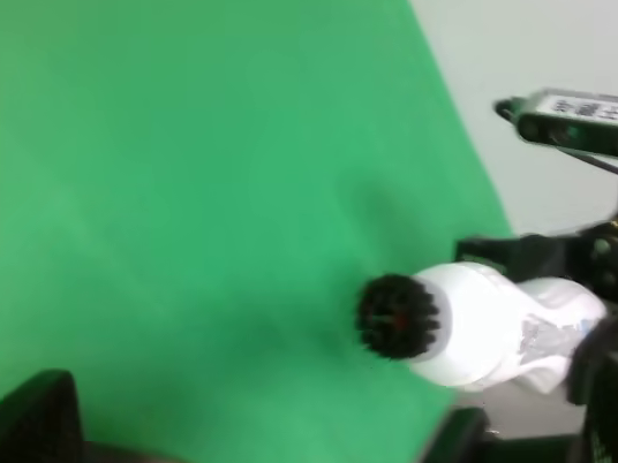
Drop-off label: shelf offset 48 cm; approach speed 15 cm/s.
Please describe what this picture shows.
A robotic gripper holds a white bottle with a black cap above a plain green surface, with a pale grey area beside it.
Camera-to-bottle near [477, 320] range? Give it in meters. Leave out the unit.
0.227
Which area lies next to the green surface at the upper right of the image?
A pale grey area
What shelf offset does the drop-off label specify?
The label specifies a shelf offset of 48 cm.
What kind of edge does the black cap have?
A ridged, notched edge
